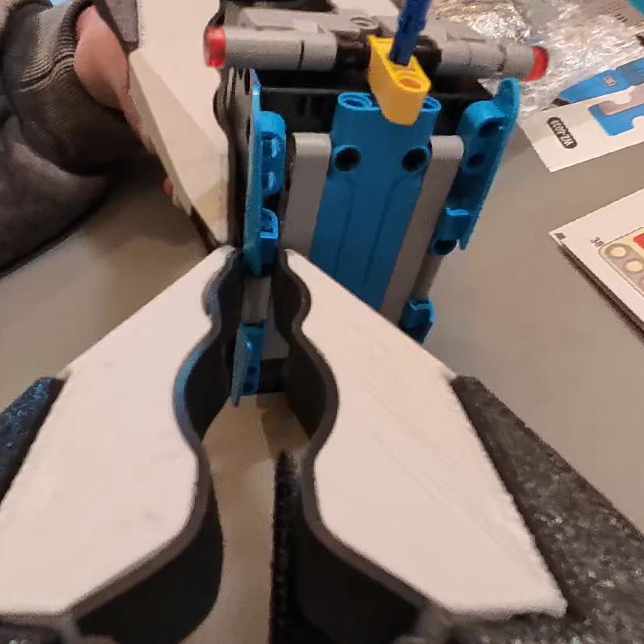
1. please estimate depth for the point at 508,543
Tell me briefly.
About 7.2 cm.
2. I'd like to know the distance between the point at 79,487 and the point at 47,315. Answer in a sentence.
I get 24.3 cm.
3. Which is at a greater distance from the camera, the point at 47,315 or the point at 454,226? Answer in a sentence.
The point at 47,315 is farther.
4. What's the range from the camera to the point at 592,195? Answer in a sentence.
Its depth is about 24.2 cm.
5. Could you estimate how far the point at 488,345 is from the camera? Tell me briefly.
21.7 cm.
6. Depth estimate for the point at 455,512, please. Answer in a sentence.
The point at 455,512 sits about 7.6 cm away.
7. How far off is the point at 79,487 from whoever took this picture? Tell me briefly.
7.4 cm.
